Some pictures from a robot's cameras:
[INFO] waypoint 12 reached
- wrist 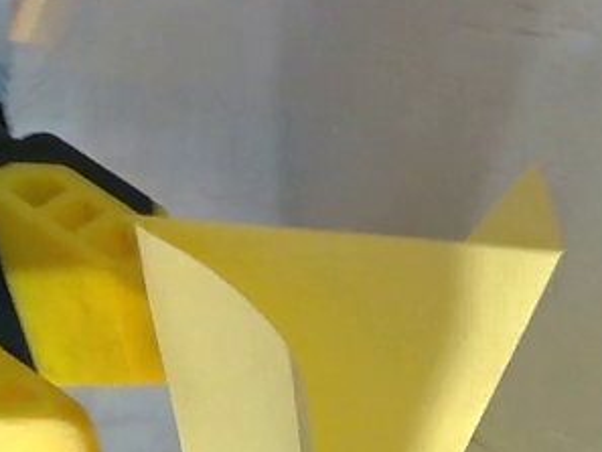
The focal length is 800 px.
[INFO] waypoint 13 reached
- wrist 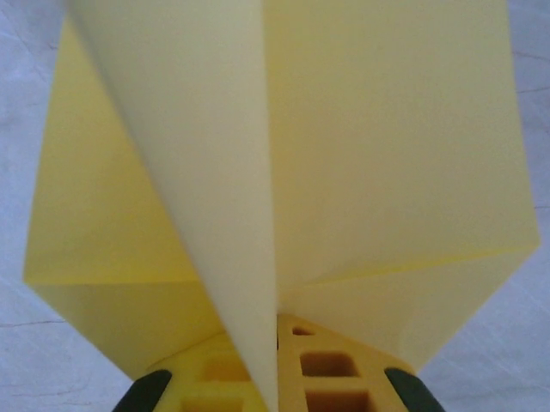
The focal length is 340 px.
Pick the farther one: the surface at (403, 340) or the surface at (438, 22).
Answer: surface at (403, 340)
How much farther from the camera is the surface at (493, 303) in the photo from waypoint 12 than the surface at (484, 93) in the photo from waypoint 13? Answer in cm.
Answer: 5.9
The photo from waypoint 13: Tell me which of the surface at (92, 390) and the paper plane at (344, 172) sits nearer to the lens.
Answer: paper plane at (344, 172)
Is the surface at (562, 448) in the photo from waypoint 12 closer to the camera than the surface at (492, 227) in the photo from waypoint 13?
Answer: No
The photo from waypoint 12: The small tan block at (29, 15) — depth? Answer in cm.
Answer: 51.2
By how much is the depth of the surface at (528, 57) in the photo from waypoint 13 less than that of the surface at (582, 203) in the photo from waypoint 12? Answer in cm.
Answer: 6.9
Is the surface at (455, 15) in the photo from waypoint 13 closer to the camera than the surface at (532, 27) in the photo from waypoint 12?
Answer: Yes
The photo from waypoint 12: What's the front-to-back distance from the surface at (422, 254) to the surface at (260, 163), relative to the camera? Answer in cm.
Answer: 11.4
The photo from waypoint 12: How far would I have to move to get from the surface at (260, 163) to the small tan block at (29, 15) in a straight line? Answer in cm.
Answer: 33.3
